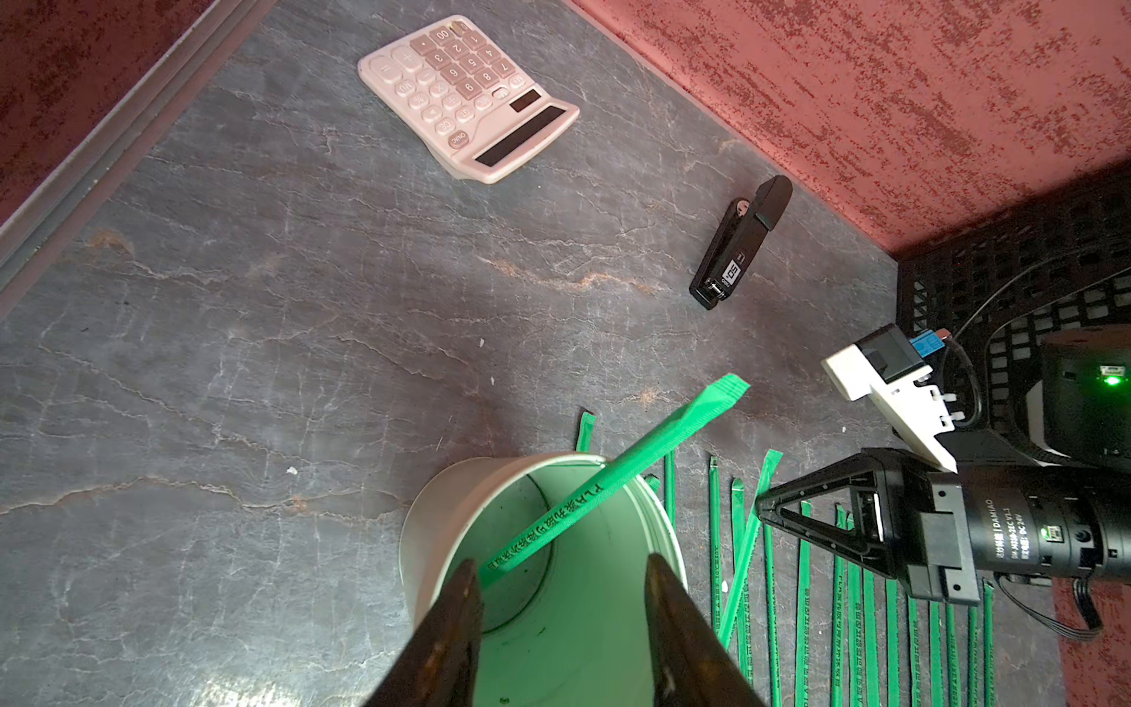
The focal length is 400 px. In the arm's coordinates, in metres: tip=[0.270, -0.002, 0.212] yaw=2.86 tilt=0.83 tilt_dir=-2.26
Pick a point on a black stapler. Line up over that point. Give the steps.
Black stapler: pixel (741, 245)
Going straight down, the gripper lands at: (442, 508)
Offset right in the image ~ 0.261 m
Offset up in the image ~ 0.223 m
Image right, in the arm's axes = (cos(yaw), sin(yaw)) = (cos(2.86), sin(2.86)) = (-0.961, 0.278)
Image up, in the arm's axes = (-sin(yaw), cos(yaw)) = (-0.278, -0.961)
Move = offset right * image right + offset up * image up = 0.261 * (-0.961, 0.278) + 0.223 * (-0.278, -0.961) = (-0.313, -0.142) m
New position = tip + move = (0.270, -0.002) + (-0.313, -0.142) = (-0.043, -0.144) m
Length of the move = sqrt((-0.313)**2 + (-0.142)**2) = 0.344 m
Lined up before the move (within 0.02 m)? 0.344 >= 0.02, so no
